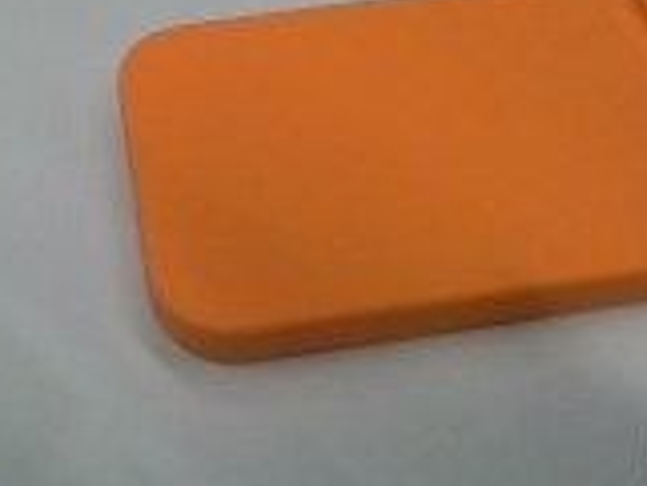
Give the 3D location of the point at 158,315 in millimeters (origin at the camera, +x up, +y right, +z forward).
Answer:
(-12, -28, 147)

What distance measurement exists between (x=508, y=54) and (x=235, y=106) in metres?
0.055

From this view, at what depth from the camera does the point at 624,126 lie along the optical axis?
0.559ft

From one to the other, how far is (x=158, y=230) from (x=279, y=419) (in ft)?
0.124

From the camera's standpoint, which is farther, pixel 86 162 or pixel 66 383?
pixel 86 162

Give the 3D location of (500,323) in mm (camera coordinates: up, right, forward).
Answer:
(-13, 29, 155)

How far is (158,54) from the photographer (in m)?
0.174

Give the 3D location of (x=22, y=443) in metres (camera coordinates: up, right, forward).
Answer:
(-0.033, -0.049, 0.136)

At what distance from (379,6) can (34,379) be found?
104mm

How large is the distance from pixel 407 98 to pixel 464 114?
0.011 meters

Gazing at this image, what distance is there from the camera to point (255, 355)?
0.476ft

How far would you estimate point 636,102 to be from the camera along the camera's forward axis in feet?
0.571

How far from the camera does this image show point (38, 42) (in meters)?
0.190

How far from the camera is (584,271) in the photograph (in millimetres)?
152

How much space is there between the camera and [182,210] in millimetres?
152

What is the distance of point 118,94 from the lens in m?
0.182

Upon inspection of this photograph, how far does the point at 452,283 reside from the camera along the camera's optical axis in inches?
5.82

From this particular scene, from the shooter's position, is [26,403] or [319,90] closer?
[26,403]

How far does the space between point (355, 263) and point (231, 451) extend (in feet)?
0.121

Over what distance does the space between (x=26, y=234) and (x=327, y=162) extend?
0.190ft
